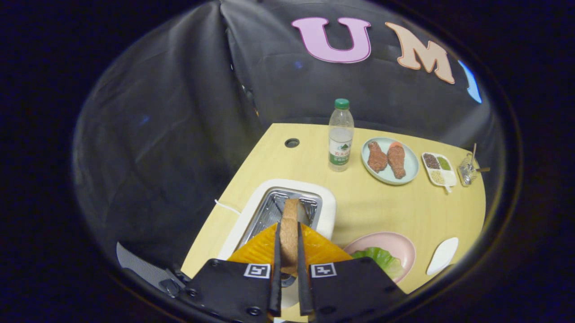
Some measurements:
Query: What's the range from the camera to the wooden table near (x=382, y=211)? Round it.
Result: 12 inches
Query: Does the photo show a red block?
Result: No
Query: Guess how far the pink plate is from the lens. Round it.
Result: 9 inches
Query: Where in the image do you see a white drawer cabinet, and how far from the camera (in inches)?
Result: Not in view
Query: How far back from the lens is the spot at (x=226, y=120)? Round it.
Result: 24 inches
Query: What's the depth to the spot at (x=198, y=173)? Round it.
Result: 22 inches
